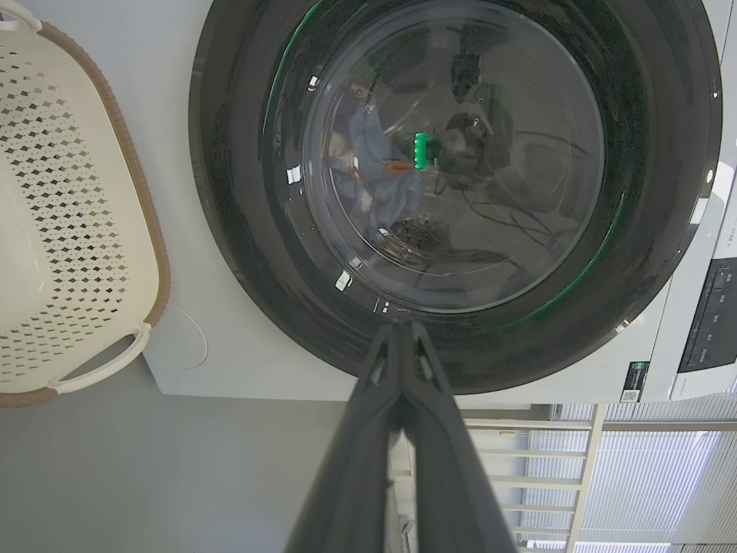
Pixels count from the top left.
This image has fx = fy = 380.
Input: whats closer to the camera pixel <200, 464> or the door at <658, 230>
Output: door at <658, 230>
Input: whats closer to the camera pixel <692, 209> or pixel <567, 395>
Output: pixel <692, 209>
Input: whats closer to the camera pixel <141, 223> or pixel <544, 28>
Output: pixel <544, 28>
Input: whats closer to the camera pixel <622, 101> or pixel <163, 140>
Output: pixel <622, 101>
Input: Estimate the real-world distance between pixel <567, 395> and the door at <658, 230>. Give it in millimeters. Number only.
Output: 235
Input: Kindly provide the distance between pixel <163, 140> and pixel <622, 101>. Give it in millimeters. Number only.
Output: 427
